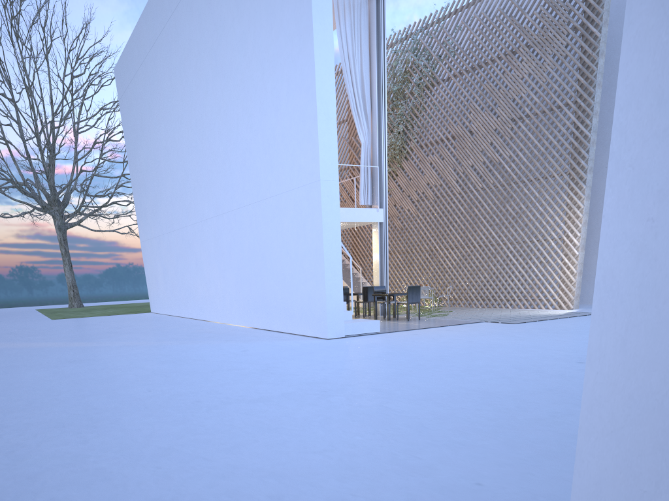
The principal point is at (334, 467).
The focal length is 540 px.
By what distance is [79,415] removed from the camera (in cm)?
263

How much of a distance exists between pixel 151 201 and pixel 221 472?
9.67 meters

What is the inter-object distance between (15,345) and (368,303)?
4.50m

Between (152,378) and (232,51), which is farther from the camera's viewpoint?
(232,51)

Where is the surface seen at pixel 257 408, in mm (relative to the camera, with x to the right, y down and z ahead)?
(-372, -280, 2607)

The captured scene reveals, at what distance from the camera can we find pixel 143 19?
7.96 m

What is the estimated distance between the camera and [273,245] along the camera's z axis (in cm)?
581

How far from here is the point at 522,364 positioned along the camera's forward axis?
3.44 metres

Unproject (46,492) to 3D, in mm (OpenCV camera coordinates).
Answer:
(-896, 80, 1669)

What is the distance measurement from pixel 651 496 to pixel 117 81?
494 inches

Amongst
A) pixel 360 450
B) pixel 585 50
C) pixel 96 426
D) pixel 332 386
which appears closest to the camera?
pixel 360 450

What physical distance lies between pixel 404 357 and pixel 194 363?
159cm

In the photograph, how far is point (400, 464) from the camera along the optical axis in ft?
5.77

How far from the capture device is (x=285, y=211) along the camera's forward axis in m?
5.42

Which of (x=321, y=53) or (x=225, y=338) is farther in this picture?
(x=225, y=338)

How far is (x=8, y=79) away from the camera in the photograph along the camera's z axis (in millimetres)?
13121

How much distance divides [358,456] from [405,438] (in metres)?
0.26

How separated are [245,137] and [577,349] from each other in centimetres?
431

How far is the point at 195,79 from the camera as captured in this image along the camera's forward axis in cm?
674

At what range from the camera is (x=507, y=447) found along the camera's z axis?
6.17 feet

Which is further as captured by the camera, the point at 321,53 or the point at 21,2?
the point at 21,2

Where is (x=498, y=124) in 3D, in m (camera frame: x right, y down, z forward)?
(2.27, -4.74, 7.43)

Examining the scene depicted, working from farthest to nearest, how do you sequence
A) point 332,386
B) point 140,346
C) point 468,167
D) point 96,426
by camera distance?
point 468,167 → point 140,346 → point 332,386 → point 96,426
